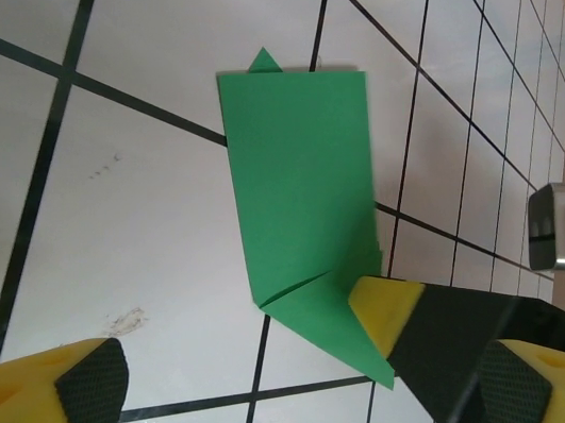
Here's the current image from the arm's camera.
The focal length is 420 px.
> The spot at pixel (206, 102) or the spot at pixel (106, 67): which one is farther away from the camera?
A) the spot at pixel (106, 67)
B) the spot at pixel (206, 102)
B
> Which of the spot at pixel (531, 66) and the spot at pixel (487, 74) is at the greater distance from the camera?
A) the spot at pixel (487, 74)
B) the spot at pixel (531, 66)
B
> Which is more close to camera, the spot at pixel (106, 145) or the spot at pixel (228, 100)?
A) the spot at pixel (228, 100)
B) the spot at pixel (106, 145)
B
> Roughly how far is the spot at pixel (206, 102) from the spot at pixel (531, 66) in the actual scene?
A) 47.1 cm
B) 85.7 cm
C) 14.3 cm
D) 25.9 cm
A
